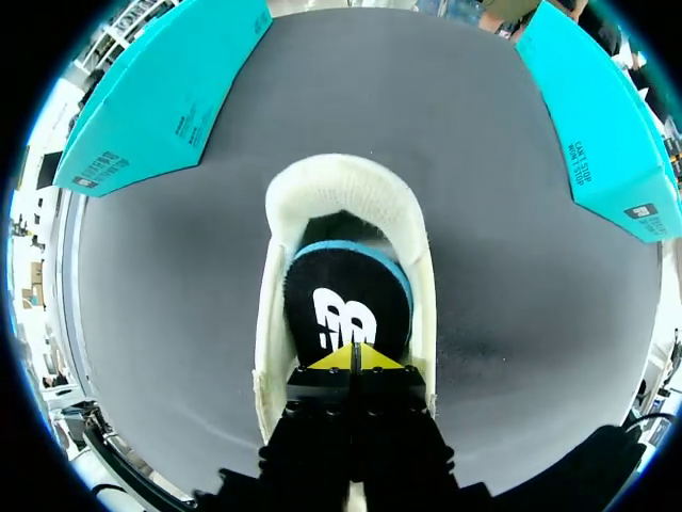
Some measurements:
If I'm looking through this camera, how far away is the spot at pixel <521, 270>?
159 mm from the camera.

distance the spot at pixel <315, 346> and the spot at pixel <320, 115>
Straight line: 186 mm.

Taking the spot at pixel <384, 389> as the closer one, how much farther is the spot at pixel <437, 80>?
The spot at pixel <437, 80> is farther by 96 mm.

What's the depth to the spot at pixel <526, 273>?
Its depth is about 159 mm.

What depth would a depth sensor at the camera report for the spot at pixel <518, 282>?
That's 159 mm.

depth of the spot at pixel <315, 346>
The camera is 105 mm from the spot at pixel <315, 346>.

